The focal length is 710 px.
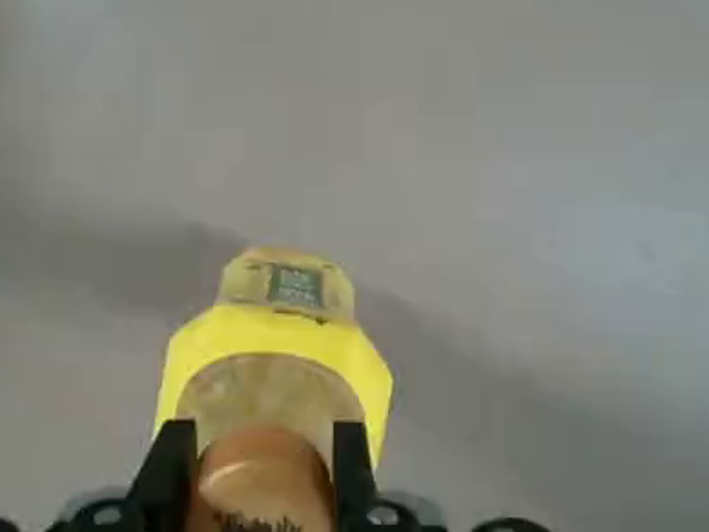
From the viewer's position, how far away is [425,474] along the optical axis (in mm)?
468

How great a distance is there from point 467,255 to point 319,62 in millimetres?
153

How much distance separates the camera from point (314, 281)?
0.245 meters

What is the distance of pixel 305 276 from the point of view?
0.804 feet

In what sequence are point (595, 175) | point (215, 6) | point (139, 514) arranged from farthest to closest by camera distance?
1. point (595, 175)
2. point (215, 6)
3. point (139, 514)

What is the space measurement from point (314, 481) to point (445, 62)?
0.352 m

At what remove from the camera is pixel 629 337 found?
1.536ft

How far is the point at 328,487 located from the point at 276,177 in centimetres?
31.9

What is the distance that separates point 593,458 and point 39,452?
1.176 ft

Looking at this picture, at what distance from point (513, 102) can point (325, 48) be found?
0.122 meters

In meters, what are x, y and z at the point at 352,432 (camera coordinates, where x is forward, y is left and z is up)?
(0.143, 0.001, -0.033)

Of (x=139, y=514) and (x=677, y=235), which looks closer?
(x=139, y=514)

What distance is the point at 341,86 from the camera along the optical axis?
437 mm

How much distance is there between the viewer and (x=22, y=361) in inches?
17.38

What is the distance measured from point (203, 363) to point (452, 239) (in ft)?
0.975

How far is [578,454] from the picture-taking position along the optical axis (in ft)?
1.556

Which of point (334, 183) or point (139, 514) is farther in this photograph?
point (334, 183)

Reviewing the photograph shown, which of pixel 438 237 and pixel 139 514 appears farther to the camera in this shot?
pixel 438 237

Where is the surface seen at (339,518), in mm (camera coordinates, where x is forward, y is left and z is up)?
(121, 3, -42)

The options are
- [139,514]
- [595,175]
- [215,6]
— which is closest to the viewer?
[139,514]

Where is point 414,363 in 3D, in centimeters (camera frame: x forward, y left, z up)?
(46.0, -3.8, -6.2)

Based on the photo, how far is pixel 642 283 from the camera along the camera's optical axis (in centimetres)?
46.5

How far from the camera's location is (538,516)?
47.7 centimetres
